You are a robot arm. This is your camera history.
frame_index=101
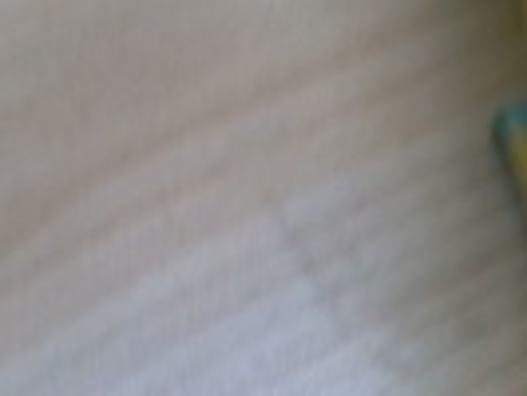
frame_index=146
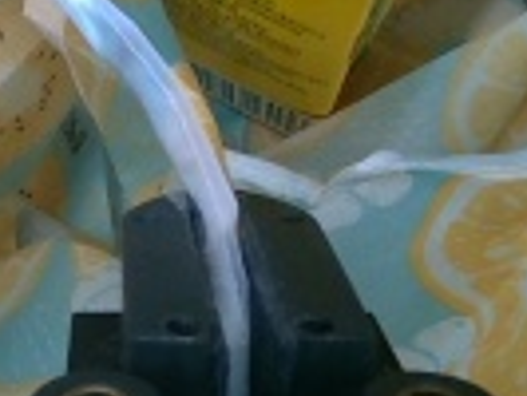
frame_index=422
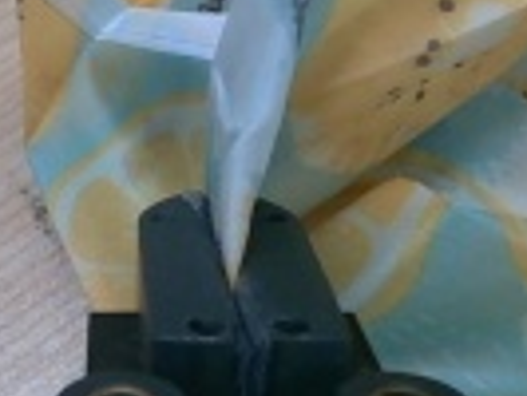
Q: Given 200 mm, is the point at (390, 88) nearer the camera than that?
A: yes
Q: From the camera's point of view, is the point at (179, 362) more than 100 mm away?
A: no
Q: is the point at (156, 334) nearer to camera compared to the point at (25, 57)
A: yes
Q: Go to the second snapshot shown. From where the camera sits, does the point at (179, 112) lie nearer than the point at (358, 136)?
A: yes
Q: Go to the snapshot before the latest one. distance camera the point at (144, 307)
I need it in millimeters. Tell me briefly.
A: Looking through the camera, the point at (144, 307) is about 82 mm away.
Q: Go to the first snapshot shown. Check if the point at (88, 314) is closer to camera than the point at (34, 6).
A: yes
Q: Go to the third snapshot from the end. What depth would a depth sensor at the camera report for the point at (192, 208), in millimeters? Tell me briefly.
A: Seen from the camera, the point at (192, 208) lies at a depth of 169 mm.
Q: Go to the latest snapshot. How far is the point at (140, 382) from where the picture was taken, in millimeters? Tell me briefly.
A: The point at (140, 382) lies at roughly 75 mm from the camera.
